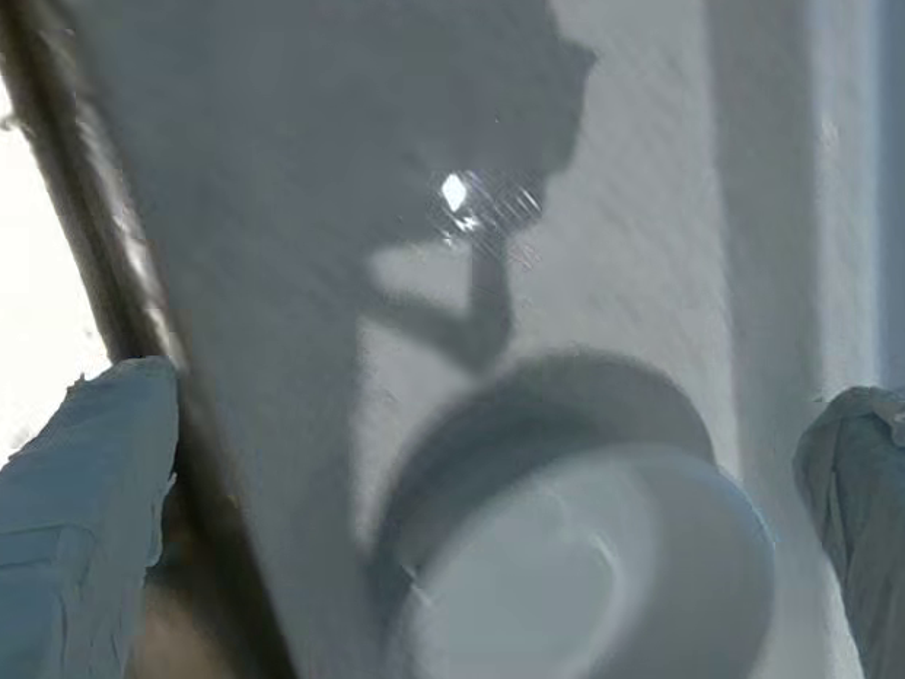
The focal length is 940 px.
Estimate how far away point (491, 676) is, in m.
0.314
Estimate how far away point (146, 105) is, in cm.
22.7
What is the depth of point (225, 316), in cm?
24.6
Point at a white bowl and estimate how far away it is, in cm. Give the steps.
Location: (580, 622)
Edges: (388, 666), (772, 600)
Size in the image = sqrt((772 - 388)^2 + (666 - 600)^2) = 390 px
True size ≈ 12.6 cm
Distance from the camera = focal length * true size / size in the image = 940 * 12.6 / 390 = 30.4 cm
